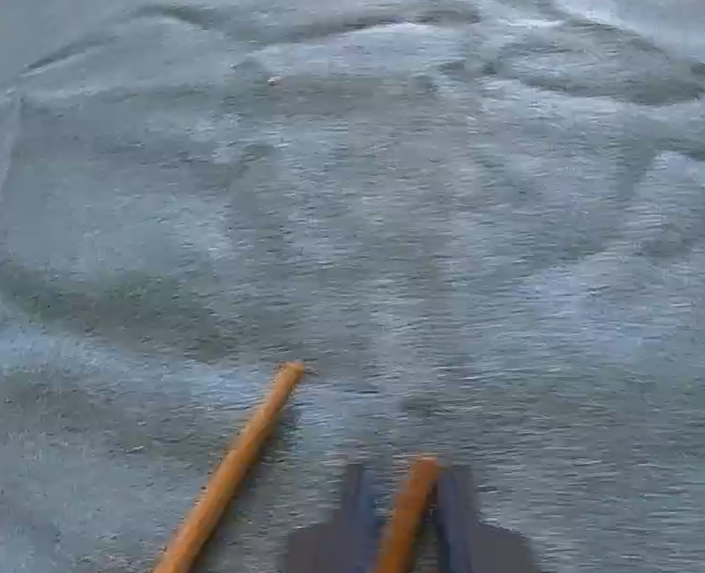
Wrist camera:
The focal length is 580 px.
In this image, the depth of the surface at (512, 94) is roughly 163 millimetres.
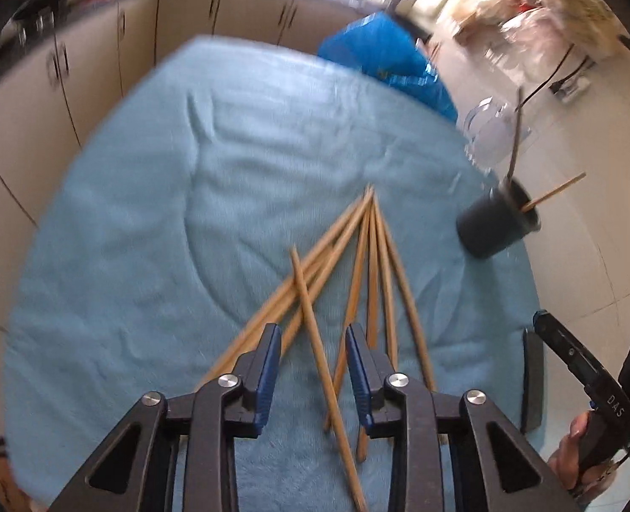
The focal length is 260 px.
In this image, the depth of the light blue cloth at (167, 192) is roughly 196 millimetres.
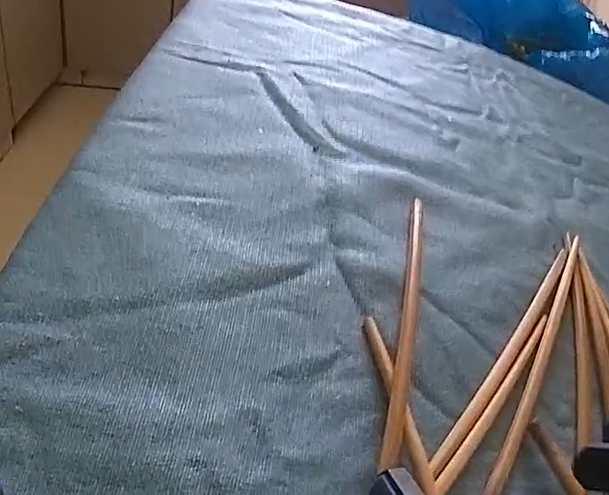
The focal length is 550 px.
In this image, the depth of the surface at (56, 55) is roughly 1546 millimetres.
